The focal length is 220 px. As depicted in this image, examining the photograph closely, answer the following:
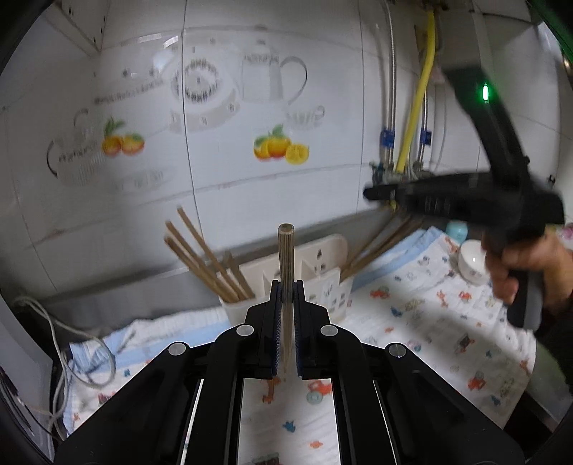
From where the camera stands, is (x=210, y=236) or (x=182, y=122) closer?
(x=182, y=122)

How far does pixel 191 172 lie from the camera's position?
28.6 centimetres

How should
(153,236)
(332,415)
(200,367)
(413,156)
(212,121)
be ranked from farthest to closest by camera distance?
(413,156) > (153,236) > (212,121) > (332,415) > (200,367)

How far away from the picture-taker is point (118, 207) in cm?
24.9

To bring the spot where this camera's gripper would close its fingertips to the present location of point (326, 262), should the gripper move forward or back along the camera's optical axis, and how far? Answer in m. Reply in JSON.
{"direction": "forward", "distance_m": 0.214}

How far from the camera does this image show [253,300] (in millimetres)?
228

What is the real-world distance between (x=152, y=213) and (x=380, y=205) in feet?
1.601

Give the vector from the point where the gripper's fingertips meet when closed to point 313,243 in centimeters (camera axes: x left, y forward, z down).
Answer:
(-3.6, 19.3, -1.8)

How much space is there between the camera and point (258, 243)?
15.09 inches

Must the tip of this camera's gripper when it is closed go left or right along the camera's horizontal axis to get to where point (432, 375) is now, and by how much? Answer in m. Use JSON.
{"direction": "right", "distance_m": 0.048}

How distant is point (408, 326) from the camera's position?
0.327 meters

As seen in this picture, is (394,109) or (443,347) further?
(394,109)

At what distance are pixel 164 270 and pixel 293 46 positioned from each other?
1.360 ft

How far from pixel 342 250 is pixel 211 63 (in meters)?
0.340

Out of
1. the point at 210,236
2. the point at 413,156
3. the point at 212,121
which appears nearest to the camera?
the point at 212,121

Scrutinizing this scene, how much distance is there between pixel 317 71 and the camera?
29.9cm

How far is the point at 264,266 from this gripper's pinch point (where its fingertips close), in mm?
165

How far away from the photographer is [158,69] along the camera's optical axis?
19.5cm

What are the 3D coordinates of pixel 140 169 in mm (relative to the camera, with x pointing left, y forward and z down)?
(205, 245, -86)

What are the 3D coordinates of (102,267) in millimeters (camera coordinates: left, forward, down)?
(306, 263, 59)

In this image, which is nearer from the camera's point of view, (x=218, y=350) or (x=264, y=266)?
(x=218, y=350)

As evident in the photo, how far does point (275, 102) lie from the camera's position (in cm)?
29.6

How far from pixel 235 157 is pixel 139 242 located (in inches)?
7.86

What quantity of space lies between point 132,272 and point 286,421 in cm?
32.4

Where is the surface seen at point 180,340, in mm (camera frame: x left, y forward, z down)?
(183, 308, 184)

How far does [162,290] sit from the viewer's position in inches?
12.03

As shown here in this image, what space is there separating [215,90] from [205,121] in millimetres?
47
